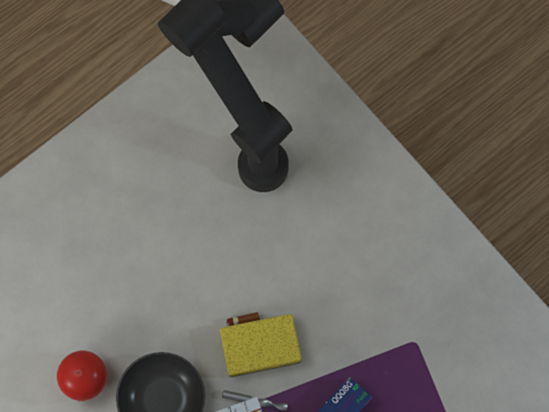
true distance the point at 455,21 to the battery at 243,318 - 1.12 meters
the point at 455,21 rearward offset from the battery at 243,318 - 0.85 meters
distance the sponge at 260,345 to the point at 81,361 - 0.27 meters
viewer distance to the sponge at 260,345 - 1.88 meters
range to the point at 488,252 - 1.95 meters
